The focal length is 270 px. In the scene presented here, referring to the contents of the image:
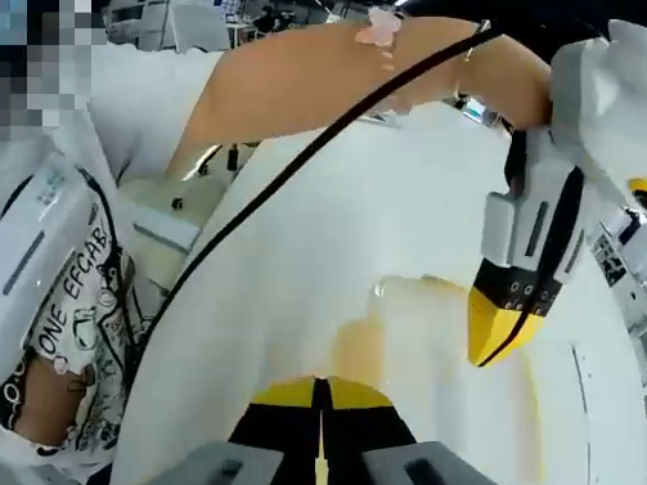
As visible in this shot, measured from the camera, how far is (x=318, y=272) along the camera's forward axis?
0.255 metres

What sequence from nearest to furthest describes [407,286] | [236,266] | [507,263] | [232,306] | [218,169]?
[507,263], [232,306], [236,266], [407,286], [218,169]

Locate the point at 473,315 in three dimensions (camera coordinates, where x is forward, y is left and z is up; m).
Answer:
(0.122, -0.078, -0.037)

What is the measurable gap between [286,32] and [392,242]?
0.248 meters

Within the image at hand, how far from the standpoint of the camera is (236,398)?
0.158m

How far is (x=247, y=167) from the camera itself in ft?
1.120

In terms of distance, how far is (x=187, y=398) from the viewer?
147mm

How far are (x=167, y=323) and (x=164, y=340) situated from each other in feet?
0.048

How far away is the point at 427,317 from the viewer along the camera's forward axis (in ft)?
0.826

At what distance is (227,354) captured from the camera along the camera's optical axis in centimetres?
17.8

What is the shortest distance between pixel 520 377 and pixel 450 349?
115mm

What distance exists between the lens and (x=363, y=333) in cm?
22.1

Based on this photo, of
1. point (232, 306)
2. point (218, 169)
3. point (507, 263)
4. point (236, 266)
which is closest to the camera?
point (507, 263)

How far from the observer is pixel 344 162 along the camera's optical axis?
418mm

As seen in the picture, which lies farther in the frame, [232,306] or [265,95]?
[232,306]

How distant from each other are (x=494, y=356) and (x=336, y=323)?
0.433 ft

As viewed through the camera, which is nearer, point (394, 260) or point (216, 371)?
point (216, 371)

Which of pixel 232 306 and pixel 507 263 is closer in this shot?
pixel 507 263

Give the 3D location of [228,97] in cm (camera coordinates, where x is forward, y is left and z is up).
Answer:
(17.1, 6.9, 10.8)

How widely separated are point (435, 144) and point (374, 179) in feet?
1.204

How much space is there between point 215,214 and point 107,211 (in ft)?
0.382

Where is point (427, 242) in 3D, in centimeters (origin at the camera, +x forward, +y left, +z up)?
(33.6, -13.5, 0.1)

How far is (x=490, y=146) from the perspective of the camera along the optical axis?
0.992 metres
